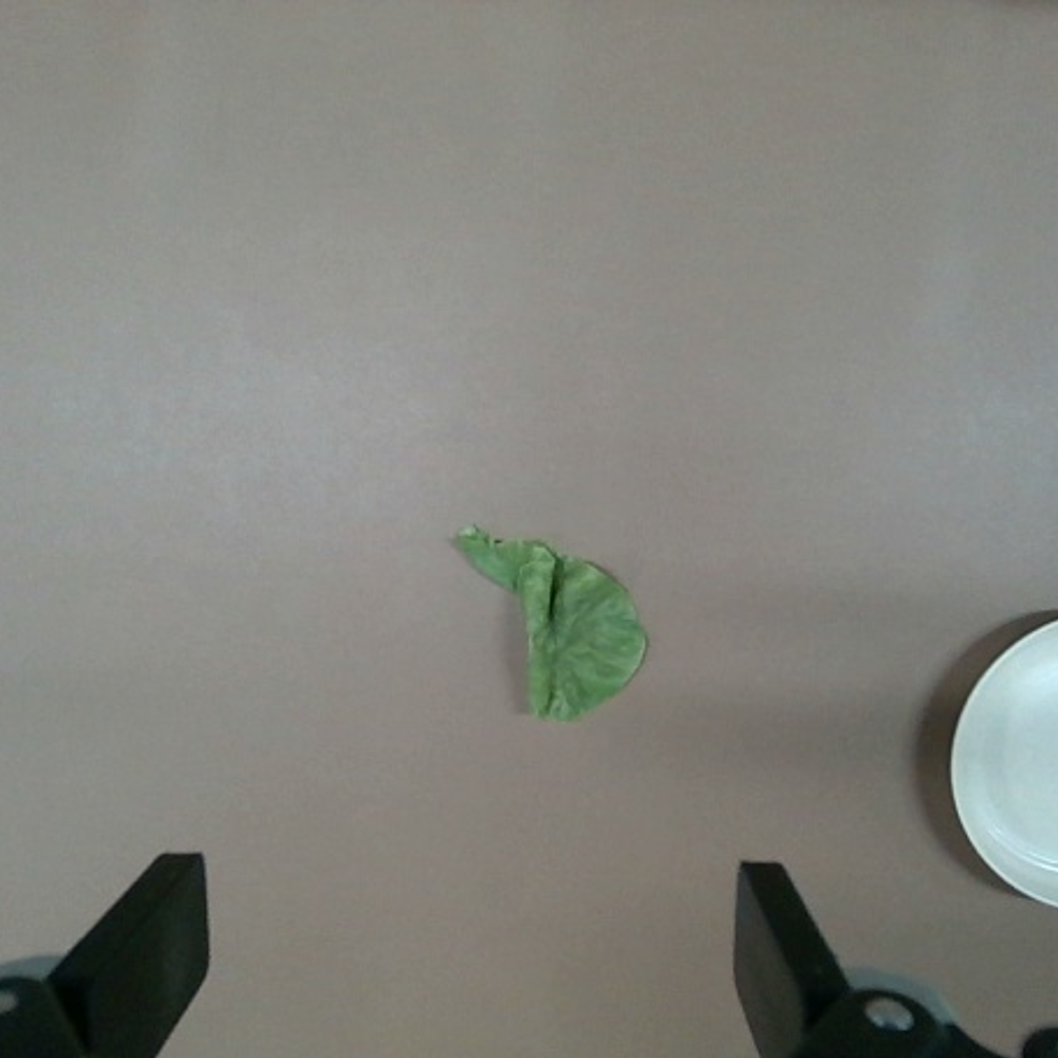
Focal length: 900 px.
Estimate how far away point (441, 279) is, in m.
0.587
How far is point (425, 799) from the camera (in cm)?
61.6
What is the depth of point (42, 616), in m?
0.615
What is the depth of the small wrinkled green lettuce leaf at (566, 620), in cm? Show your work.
Physical size ≈ 11.7 cm
Endpoints: (531, 542), (602, 700)
Size in pixels = √((602 - 531)² + (700 - 542)²) = 173 px
Distance = focal length × physical size / size in pixels = 900 × 11.7 / 173 = 60.9 cm
